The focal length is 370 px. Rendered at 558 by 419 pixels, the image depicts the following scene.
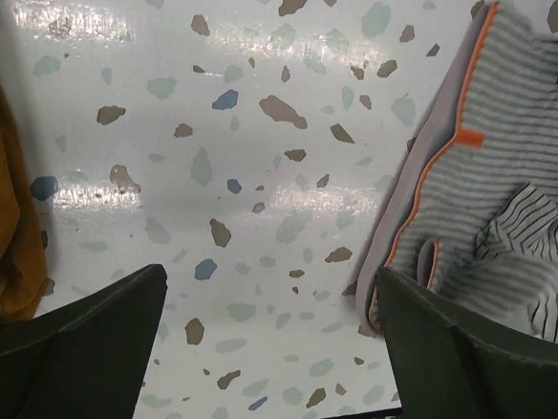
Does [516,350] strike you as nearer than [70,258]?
Yes

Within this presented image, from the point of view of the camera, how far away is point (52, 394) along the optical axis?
77mm

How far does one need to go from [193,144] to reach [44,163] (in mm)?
78

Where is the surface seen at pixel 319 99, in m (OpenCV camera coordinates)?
(0.024, -0.065, 0.220)

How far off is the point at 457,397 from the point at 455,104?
0.209 metres

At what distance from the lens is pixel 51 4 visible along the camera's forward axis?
0.592 ft

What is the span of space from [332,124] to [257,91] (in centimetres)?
4.9

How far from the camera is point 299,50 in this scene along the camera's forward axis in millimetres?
210

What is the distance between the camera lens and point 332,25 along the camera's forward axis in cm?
20.9

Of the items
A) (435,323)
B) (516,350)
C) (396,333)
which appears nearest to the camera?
(516,350)

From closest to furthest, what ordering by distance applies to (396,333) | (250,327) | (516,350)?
1. (516,350)
2. (396,333)
3. (250,327)

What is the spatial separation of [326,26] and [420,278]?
0.181 metres

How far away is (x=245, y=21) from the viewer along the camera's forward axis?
20.0cm

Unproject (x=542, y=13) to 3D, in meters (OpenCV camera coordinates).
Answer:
(0.170, -0.126, 0.233)

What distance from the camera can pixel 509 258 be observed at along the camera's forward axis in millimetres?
255

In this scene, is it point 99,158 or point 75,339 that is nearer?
point 75,339

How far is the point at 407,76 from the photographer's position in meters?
0.227

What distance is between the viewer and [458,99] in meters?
0.237

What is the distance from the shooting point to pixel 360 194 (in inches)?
9.59

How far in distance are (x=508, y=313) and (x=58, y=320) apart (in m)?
0.254

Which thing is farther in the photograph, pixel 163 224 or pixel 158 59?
pixel 163 224

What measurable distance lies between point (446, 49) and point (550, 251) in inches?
6.70

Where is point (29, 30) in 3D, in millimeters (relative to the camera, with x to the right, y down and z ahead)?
(-120, -86, 182)
